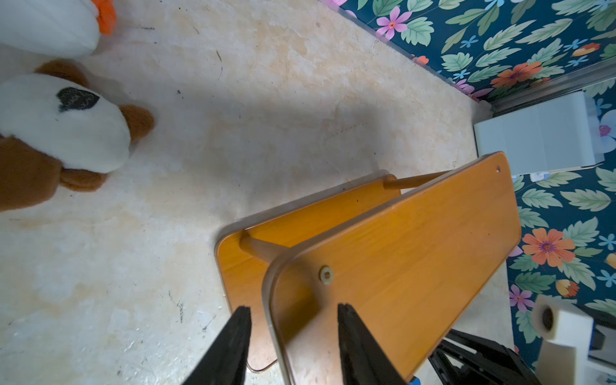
How far away from the viewer does the plush toy located at (67,134) sit?
(a) 9 centimetres
(b) 14 centimetres
Answer:
(b) 14 centimetres
in gripper frame, up/down to the plush toy located at (67,134)?
(a) 6 centimetres up
(b) 6 centimetres down
Answer:
(a) 6 centimetres up
How much lateral travel brings the tool tip in line with the plush toy located at (67,134)?
(a) 16 centimetres left
(b) 16 centimetres right
Answer:
(a) 16 centimetres left
